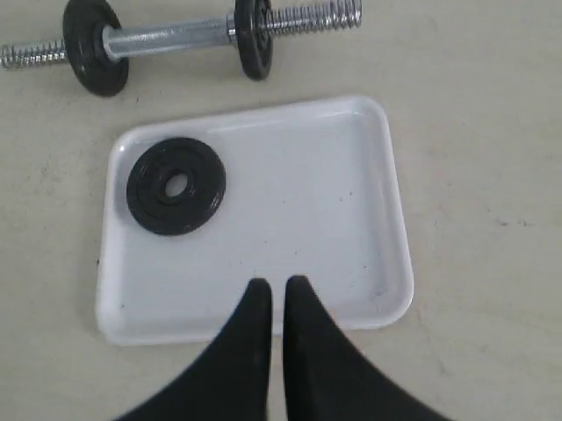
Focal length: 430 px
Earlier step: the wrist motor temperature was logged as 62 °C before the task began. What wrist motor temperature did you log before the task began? The wrist motor temperature was logged as 62 °C.
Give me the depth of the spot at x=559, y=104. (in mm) roughly 370 millimetres
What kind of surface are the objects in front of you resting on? A flat, light beige surface
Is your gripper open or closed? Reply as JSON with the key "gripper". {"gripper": "closed"}
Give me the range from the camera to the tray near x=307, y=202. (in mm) roughly 381 millimetres
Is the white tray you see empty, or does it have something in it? The white tray has one round black weight plate in it.
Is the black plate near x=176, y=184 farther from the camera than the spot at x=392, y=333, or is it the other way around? the black plate near x=176, y=184
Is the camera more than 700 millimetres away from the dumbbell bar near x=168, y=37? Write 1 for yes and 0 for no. 0
